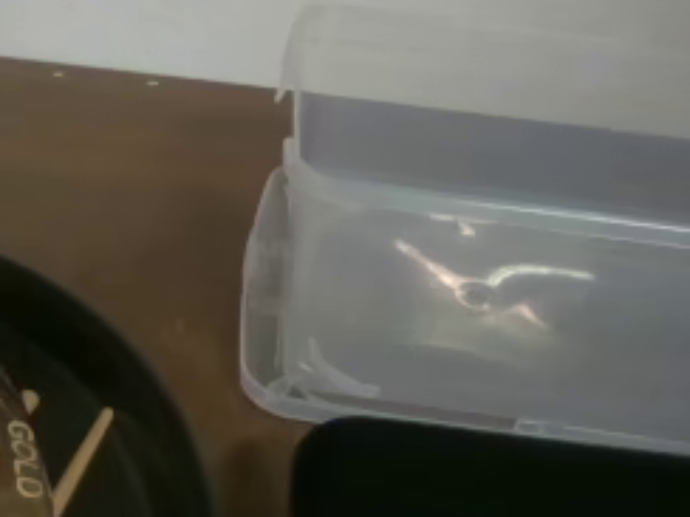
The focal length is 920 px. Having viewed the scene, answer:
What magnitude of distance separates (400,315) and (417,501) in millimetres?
66

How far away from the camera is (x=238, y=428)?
13.81 inches

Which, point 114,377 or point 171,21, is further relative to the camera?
point 171,21

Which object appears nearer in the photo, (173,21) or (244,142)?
(244,142)

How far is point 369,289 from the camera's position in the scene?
33.0 cm

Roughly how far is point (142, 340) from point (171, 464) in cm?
8.7

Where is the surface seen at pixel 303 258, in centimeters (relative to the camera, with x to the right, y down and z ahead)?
(-1.5, 0.0, 32.1)

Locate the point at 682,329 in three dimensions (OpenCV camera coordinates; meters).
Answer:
(0.117, 0.024, 0.339)

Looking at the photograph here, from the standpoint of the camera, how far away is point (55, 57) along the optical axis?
606mm

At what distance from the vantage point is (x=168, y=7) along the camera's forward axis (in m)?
0.588

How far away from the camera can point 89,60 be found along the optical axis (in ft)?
1.994

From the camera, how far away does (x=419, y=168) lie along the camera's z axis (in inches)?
20.25

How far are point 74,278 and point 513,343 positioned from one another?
0.642 ft

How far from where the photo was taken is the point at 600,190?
20.81 inches

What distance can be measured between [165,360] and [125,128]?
0.708 feet

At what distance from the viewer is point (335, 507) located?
31.0 centimetres

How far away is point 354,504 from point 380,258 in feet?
0.267

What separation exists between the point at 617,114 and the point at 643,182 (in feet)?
0.170

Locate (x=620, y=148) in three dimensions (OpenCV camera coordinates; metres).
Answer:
(0.148, -0.061, 0.514)

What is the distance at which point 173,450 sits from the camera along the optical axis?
0.310 m

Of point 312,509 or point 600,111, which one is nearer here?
point 312,509

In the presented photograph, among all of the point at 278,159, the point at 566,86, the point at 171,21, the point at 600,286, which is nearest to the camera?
the point at 600,286

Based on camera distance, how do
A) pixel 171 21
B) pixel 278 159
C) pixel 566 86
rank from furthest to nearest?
pixel 171 21 → pixel 278 159 → pixel 566 86
